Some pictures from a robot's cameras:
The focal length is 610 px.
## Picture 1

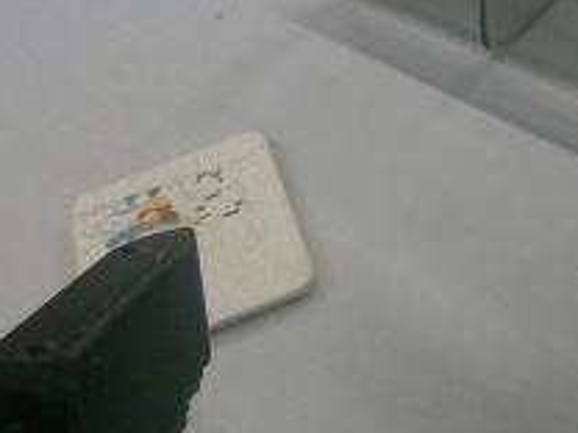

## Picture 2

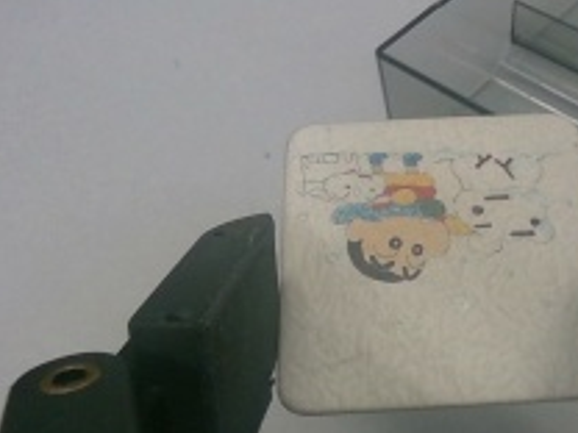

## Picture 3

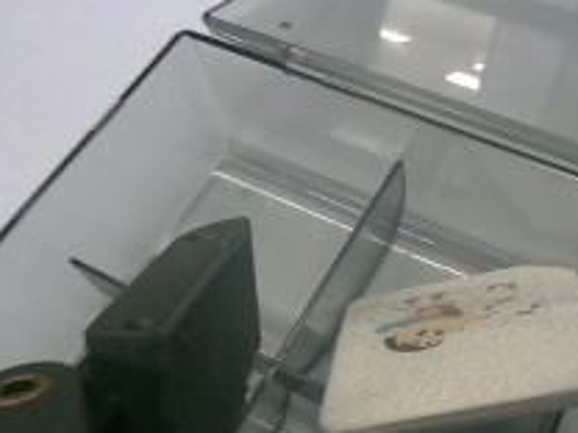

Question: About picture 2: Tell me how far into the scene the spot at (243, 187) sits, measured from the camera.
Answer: 20.4cm or so.

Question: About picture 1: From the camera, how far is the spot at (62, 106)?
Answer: Estimated at 21.8cm.

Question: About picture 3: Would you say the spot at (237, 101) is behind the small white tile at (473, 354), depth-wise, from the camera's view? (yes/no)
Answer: Yes

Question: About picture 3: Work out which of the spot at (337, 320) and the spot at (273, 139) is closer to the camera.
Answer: The spot at (337, 320), I think.

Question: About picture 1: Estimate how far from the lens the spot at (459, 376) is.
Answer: 12.6cm.

